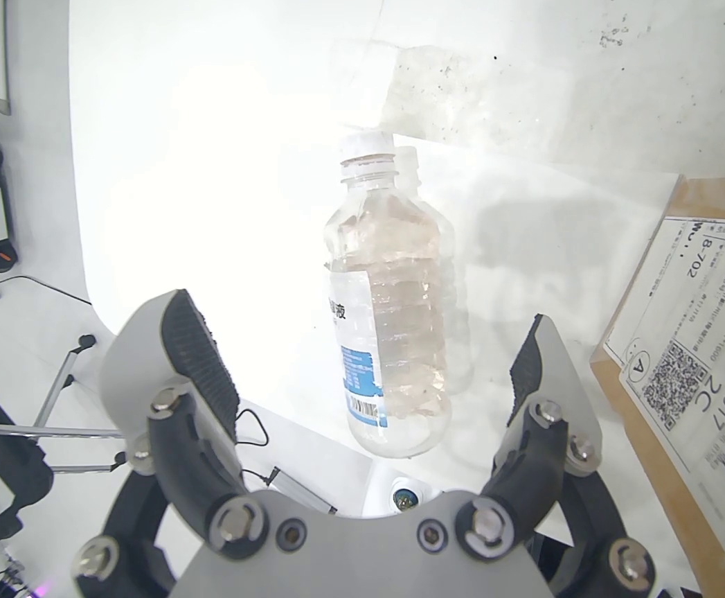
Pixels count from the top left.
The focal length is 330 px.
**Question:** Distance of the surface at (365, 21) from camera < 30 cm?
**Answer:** yes

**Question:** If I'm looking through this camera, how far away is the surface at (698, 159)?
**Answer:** around 14.9 cm

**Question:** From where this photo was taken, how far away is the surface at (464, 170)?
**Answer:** around 18.9 cm

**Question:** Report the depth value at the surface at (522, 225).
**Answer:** around 18.8 cm

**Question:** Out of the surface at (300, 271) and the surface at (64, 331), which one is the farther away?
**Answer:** the surface at (64, 331)

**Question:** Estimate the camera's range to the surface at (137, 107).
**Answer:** around 25.5 cm

